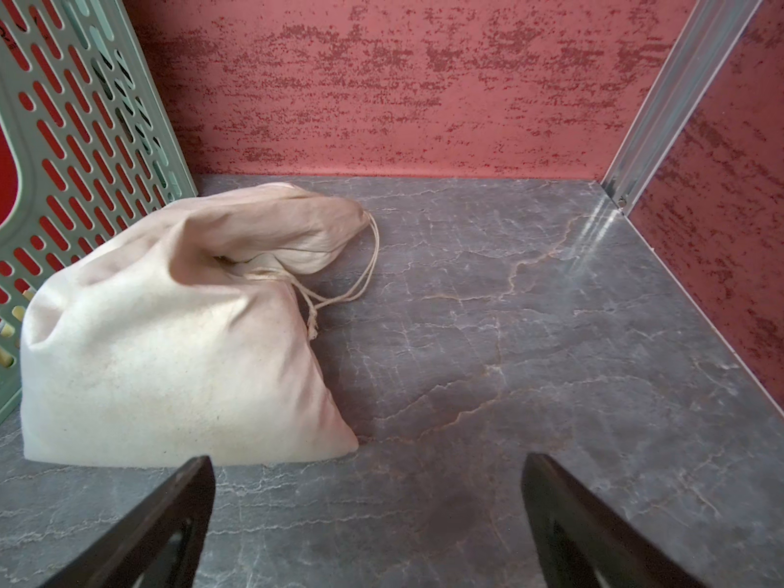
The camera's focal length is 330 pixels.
Query: My fingers need to get to the cream cloth drawstring sack at (168, 362). Left or right, up or down, forward or back, by how much each, in centimetres? A rough figure will do. Use a full sentence.
Result: From the current fingertip position, the cream cloth drawstring sack at (168, 362) is reached by moving 8 cm left, 0 cm up and 4 cm forward.
